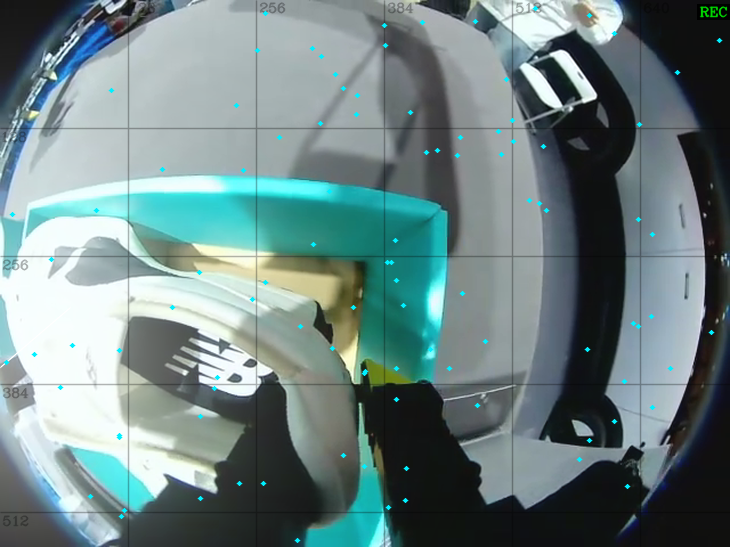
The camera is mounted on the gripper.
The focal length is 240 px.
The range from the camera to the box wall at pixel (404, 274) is 136mm.
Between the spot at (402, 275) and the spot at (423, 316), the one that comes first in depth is the spot at (423, 316).
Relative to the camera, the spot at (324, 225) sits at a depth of 129mm.
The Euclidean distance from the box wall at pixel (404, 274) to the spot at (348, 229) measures 40mm.
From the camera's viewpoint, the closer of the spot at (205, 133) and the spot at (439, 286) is the spot at (439, 286).
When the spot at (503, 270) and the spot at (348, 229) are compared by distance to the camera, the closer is the spot at (348, 229).
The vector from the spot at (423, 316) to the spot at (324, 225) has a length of 70mm.
